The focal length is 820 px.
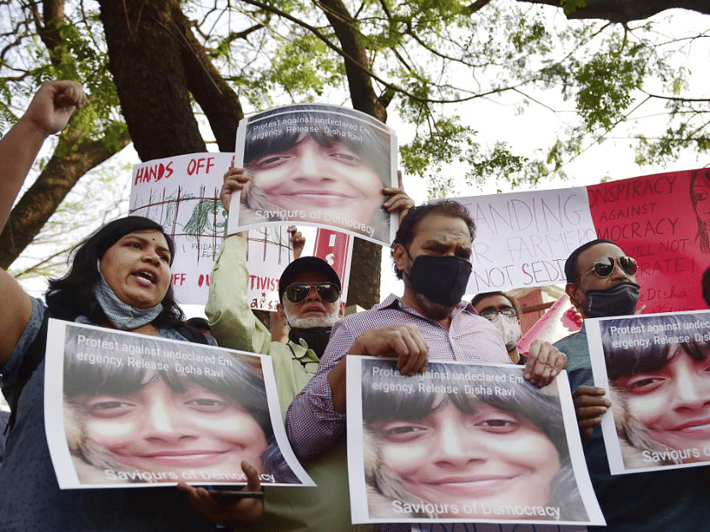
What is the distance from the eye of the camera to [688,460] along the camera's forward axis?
2.20m

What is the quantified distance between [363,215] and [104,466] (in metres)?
1.26

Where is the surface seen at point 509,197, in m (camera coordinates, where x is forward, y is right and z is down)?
(3.75, 0.70, -0.31)

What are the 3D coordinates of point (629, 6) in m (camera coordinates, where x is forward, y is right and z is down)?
(7.02, 2.35, -2.22)

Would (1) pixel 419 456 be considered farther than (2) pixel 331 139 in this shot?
No

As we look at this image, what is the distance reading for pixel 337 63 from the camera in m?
7.66

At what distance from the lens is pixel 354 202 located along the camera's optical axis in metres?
2.79

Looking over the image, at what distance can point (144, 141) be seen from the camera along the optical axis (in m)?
4.90

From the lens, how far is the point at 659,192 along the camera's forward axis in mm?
3596

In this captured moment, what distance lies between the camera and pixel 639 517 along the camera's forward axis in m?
2.30

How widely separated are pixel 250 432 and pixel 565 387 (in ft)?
2.83

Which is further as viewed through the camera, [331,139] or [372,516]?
[331,139]

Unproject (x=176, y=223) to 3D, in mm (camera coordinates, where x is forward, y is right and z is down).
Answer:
(3941, -851, -201)

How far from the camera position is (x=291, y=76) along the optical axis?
7.52m

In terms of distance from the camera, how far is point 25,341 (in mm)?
2017

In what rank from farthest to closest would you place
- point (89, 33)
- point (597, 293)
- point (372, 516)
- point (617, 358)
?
point (89, 33) > point (597, 293) > point (617, 358) > point (372, 516)

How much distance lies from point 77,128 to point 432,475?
18.8 feet

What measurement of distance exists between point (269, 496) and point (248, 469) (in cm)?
37

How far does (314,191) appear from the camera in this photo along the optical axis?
277 centimetres

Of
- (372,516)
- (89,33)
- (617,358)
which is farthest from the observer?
(89,33)

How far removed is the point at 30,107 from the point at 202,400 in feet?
2.71

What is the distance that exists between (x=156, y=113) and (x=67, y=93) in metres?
2.93

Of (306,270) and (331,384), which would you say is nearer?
(331,384)
